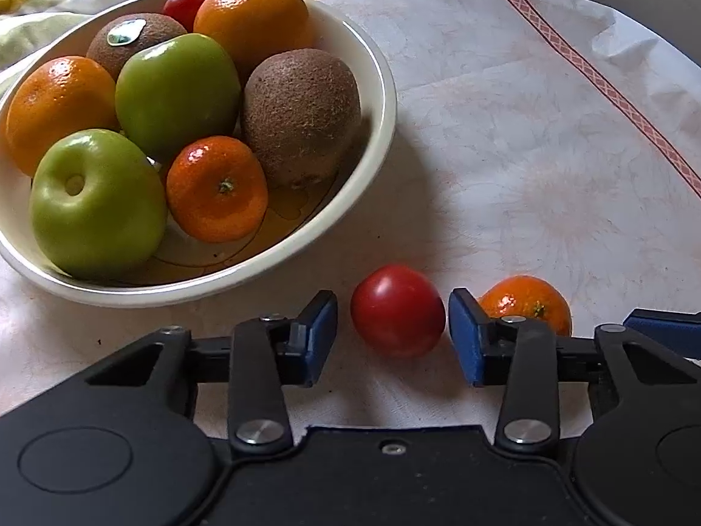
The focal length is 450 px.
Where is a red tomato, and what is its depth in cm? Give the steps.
Pixel: (395, 307)
Edge pixels: (369, 275), (428, 352)
Apparent size = √((428 - 369)² + (352 - 275)²) = 97 px
Real size ≈ 3.2 cm
Distance = focal length · real size / apparent size = 450 · 3.2 / 97 = 14.8 cm
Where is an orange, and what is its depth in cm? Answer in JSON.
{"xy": [217, 192], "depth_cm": 15.1}
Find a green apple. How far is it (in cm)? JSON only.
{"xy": [98, 214], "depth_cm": 12.3}
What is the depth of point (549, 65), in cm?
29.1
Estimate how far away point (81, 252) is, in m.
0.122
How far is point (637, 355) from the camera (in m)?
0.085
